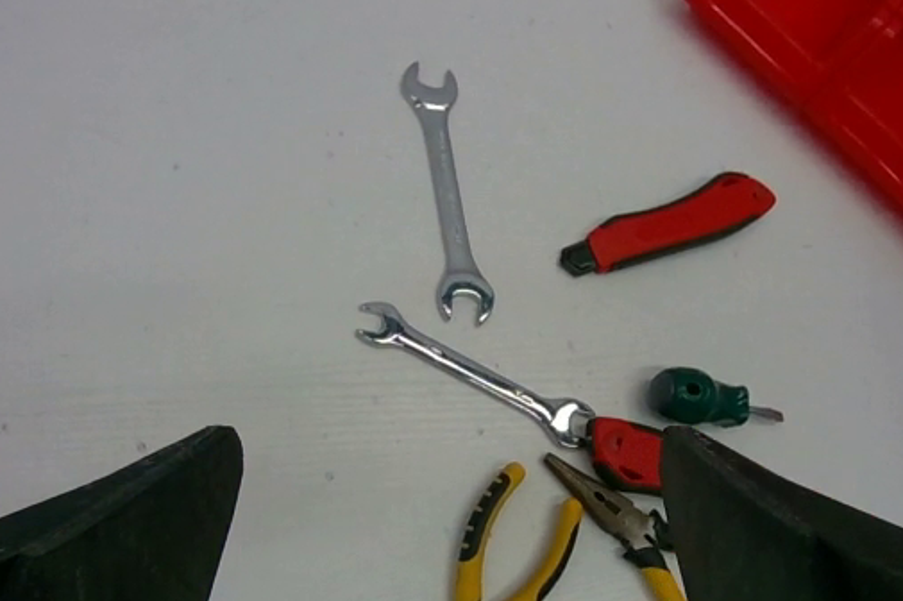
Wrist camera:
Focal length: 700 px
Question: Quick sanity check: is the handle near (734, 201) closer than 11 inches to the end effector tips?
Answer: no

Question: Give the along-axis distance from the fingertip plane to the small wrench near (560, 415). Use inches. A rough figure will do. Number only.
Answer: 6

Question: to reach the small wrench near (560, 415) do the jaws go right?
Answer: yes

